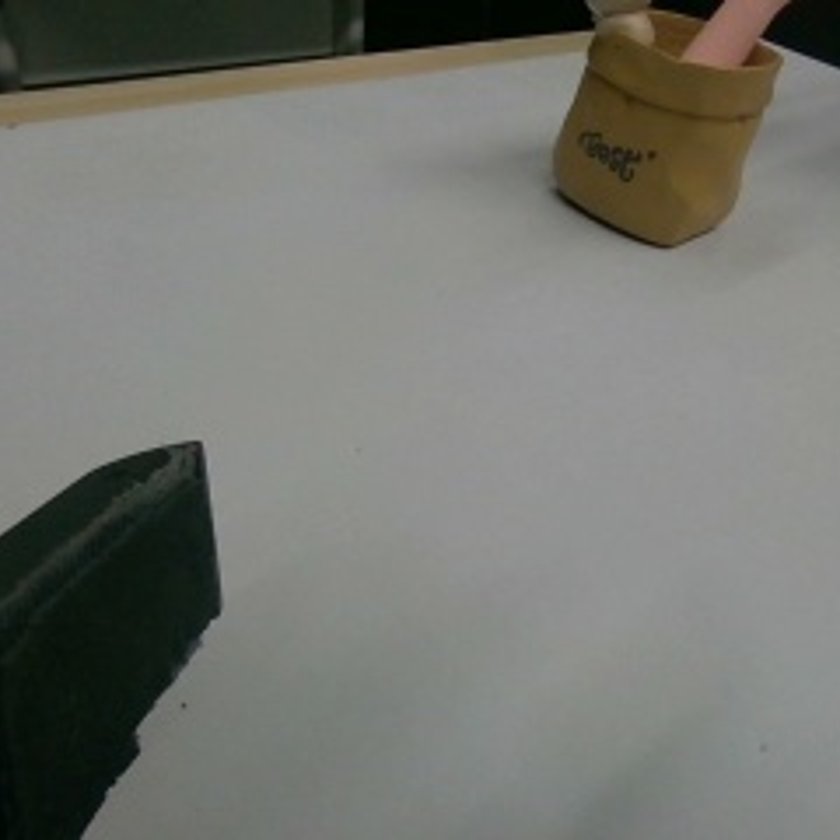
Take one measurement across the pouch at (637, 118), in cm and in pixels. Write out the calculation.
Real size ≈ 7.7 cm
Edges: (576, 97), (748, 157)
Apparent size = √((748 − 576)² + (157 − 97)²) = 182 px
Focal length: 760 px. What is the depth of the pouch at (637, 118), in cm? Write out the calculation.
Depth = focal length × real size / apparent size = 760 × 7.7 / 182 = 32.2 cm
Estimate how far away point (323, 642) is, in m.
0.167
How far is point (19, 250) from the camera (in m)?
0.261
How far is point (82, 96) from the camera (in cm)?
41.6
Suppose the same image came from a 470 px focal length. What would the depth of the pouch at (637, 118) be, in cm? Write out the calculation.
Depth = focal length × real size / apparent size = 470 × 7.7 / 182 = 19.9 cm
